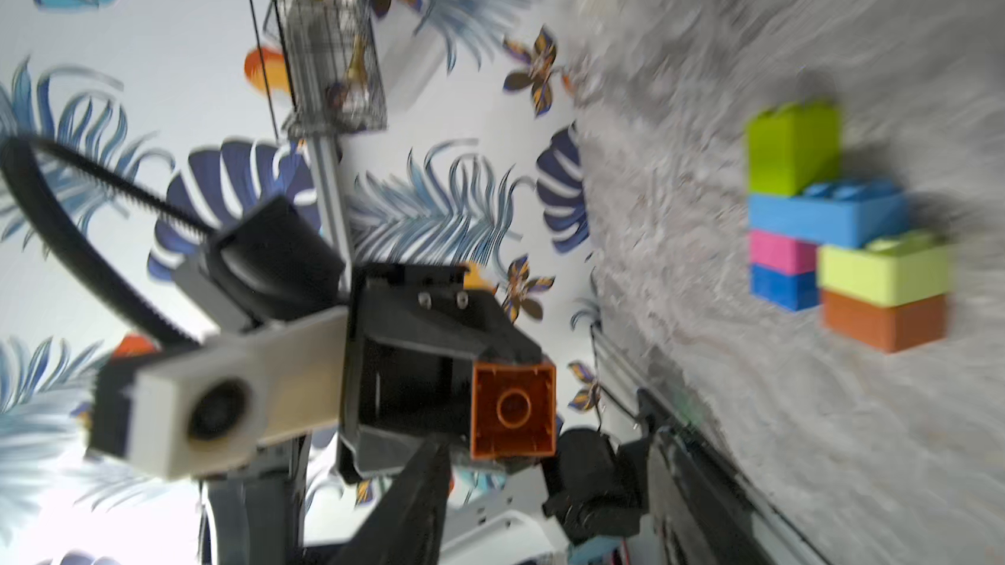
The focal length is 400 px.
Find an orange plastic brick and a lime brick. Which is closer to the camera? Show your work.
Orange plastic brick: at (515, 392), depth ≈ 14.6 cm
Lime brick: at (795, 133), depth ≈ 20.1 cm
Comparison: 14.6 < 20.1
Answer: orange plastic brick
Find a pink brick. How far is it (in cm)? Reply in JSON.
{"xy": [783, 254], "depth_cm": 21.8}
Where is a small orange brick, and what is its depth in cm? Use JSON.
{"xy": [909, 325], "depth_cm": 16.7}
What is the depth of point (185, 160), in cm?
56.5
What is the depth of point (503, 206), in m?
0.67
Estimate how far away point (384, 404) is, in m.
0.18
